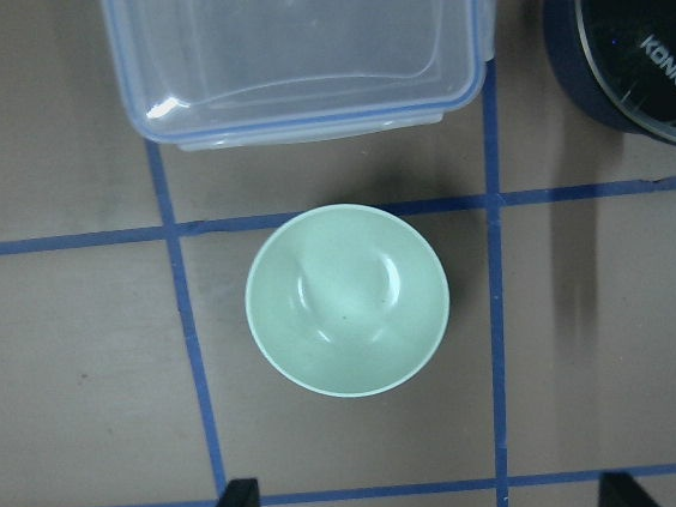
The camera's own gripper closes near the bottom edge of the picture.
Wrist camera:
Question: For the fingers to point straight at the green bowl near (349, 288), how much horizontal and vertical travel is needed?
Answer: 39 millimeters to the left and 28 millimeters up, then it's aligned.

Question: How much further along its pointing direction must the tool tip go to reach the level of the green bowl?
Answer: The green bowl is 262 millimeters ahead.

